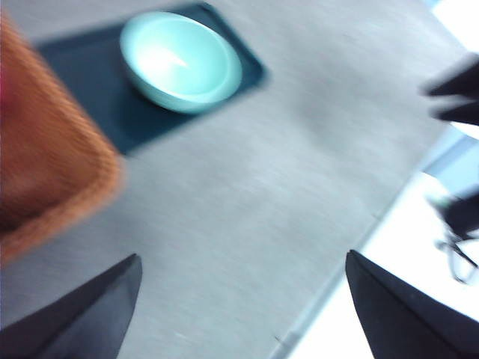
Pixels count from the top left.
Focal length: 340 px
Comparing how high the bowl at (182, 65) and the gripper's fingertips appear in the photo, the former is higher.
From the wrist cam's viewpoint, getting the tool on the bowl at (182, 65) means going up.
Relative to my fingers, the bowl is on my left.
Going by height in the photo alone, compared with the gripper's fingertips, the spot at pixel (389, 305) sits lower.
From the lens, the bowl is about 43.2 centimetres away.
